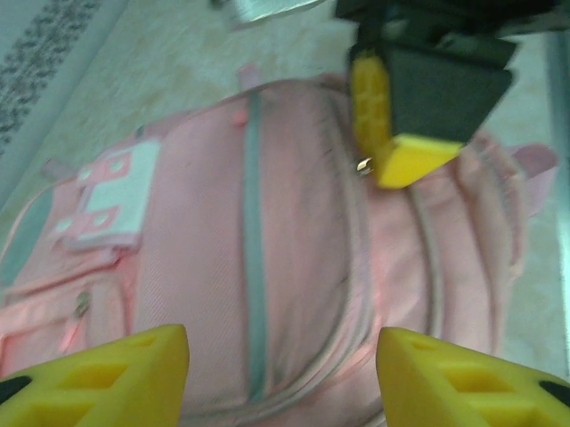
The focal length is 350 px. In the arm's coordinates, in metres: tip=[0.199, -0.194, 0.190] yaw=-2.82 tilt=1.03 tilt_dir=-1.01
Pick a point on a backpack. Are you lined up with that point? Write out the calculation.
Backpack: pixel (230, 222)
Going straight down, the gripper lands at: (341, 373)
Offset right in the picture ≈ -0.059 m
Offset up in the picture ≈ 0.084 m
Picture right, in the arm's axes = (cos(yaw), sin(yaw)) = (cos(-2.82), sin(-2.82)) = (-0.949, -0.316)
Picture up, in the arm's axes = (-sin(yaw), cos(yaw)) = (0.316, -0.949)
Move = offset right × picture right + offset up × picture up = -0.059 × (-0.949, -0.316) + 0.084 × (0.316, -0.949) = (0.083, -0.061) m
Target = tip + move = (0.199, -0.194) + (0.083, -0.061) = (0.282, -0.255) m
Length of the move = √(0.083² + (-0.061)²) = 0.103 m
Lined up (within 0.02 m)? 0.103 ≥ 0.02, so no
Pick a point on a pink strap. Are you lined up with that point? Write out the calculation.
Pink strap: pixel (537, 159)
Going straight down, the gripper lands at: (341, 373)
Offset right in the picture ≈ 0.140 m
Offset up in the picture ≈ 0.151 m
Picture right, in the arm's axes = (cos(yaw), sin(yaw)) = (cos(-2.82), sin(-2.82)) = (-0.949, -0.316)
Picture up, in the arm's axes = (-sin(yaw), cos(yaw)) = (0.316, -0.949)
Move = offset right × picture right + offset up × picture up = 0.140 × (-0.949, -0.316) + 0.151 × (0.316, -0.949) = (-0.085, -0.188) m
Target = tip + move = (0.199, -0.194) + (-0.085, -0.188) = (0.114, -0.382) m
Length of the move = √((-0.085)² + (-0.188)²) = 0.206 m
Lined up (within 0.02 m)? 0.206 ≥ 0.02, so no
